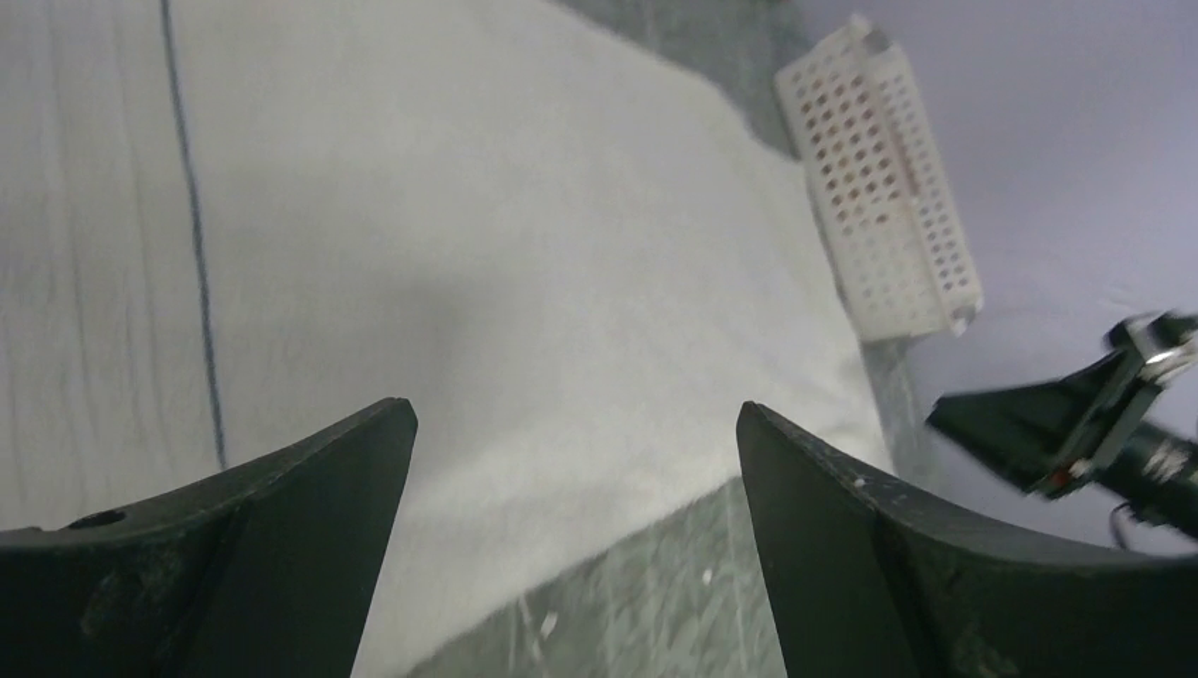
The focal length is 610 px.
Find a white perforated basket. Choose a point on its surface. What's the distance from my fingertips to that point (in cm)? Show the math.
Where the fingertips would meet: pixel (572, 414), depth ≈ 14.9 cm
White perforated basket: pixel (846, 88), depth ≈ 53.8 cm
Forward = object depth − fingertip depth = 53.8 − 14.9 = 38.9 cm
Right of the fingertips ≈ 22.8 cm
Down from the fingertips ≈ -24.4 cm
Distance = √(forward² + right² + down²) = √(38.9² + 22.8² + (-24.4)²) = 51.3 cm
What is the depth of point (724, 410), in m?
0.368
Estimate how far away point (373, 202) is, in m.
0.224
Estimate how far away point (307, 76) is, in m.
0.216
